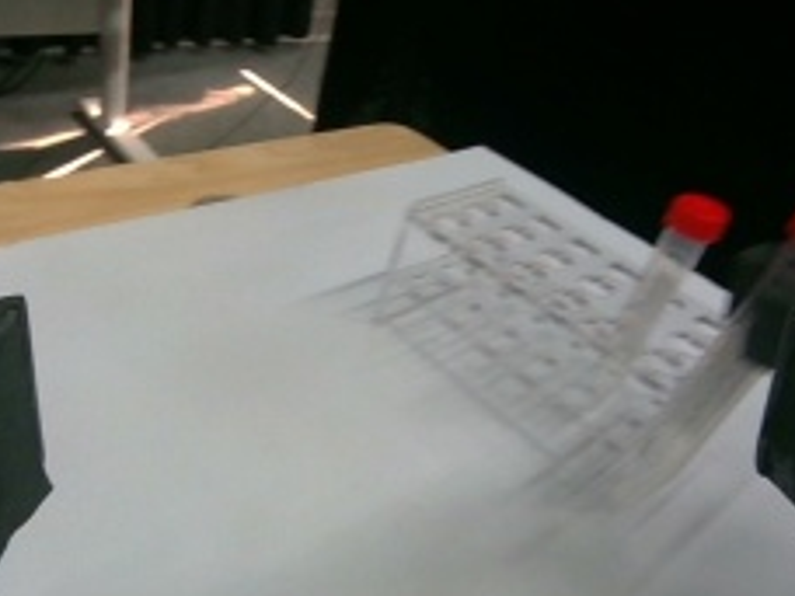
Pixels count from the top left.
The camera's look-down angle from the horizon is 34°.
